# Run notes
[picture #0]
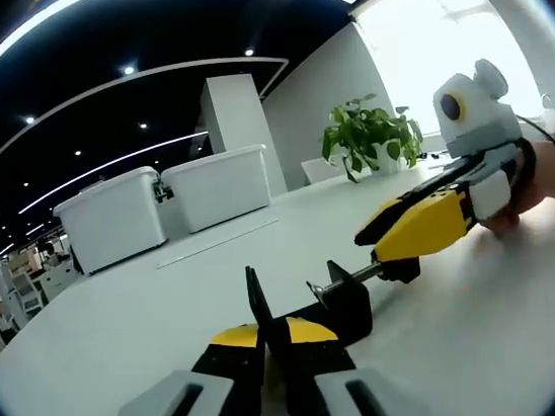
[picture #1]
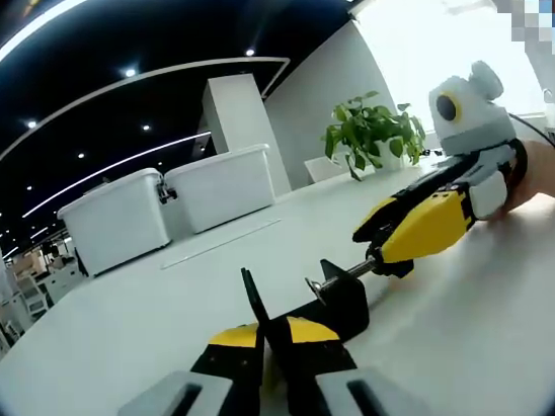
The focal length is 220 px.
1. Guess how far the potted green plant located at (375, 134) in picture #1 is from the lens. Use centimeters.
67.5
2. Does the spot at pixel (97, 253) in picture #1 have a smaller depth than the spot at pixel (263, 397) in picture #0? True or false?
false
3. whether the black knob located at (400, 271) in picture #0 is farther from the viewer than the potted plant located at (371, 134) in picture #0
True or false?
false
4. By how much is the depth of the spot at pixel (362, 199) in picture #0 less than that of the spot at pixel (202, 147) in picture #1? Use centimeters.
484.9
